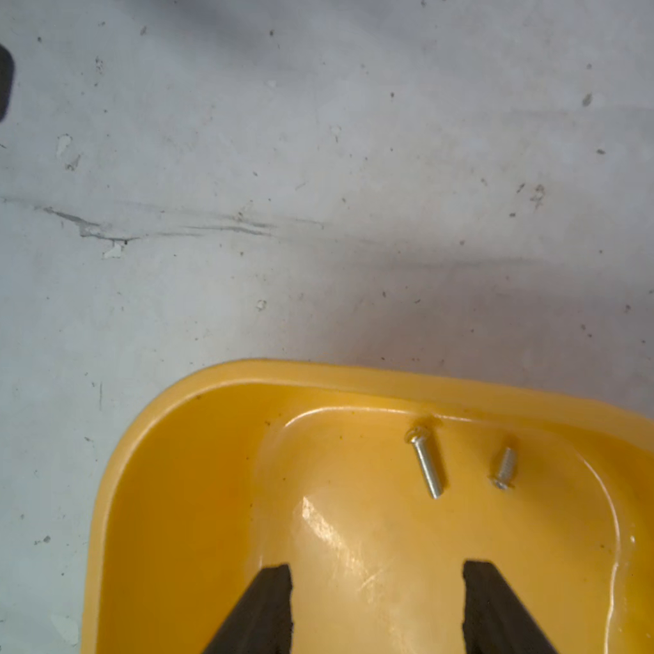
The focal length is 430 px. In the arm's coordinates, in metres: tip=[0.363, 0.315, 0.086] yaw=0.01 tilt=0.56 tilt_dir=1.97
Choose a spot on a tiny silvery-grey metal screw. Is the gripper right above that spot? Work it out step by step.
Tiny silvery-grey metal screw: pixel (420, 438)
Going straight down, the gripper lands at: (415, 503)
Offset right in the image: about 0.002 m
Offset up in the image: about 0.023 m
Image right, in the arm's axes = (cos(yaw), sin(yaw)) = (cos(0.01), sin(0.01)) = (1.000, 0.010)
Image up, in the arm's axes = (-sin(yaw), cos(yaw)) = (-0.010, 1.000)
Move = offset right * image right + offset up * image up = 0.002 * (1.000, 0.010) + 0.023 * (-0.010, 1.000) = (0.002, 0.023) m
Target = tip + move = (0.363, 0.315) + (0.002, 0.023) = (0.365, 0.338) m
Distance to move = sqrt(0.002^2 + 0.023^2) = 0.023 m
Lined up (within 0.02 m)? 0.023 >= 0.02, so no
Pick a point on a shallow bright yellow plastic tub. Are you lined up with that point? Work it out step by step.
Shallow bright yellow plastic tub: pixel (262, 467)
Going straight down, the gripper lands at: (415, 503)
Offset right in the image: about -0.061 m
Offset up in the image: about 0.010 m
Image right, in the arm's axes = (cos(yaw), sin(yaw)) = (cos(0.01), sin(0.01)) = (1.000, 0.010)
Image up, in the arm's axes = (-sin(yaw), cos(yaw)) = (-0.010, 1.000)
Move = offset right * image right + offset up * image up = -0.061 * (1.000, 0.010) + 0.010 * (-0.010, 1.000) = (-0.061, 0.009) m
Target = tip + move = (0.363, 0.315) + (-0.061, 0.009) = (0.302, 0.324) m
Distance to move = sqrt((-0.061)^2 + 0.009^2) = 0.062 m
Lined up (within 0.02 m)? 0.062 >= 0.02, so no
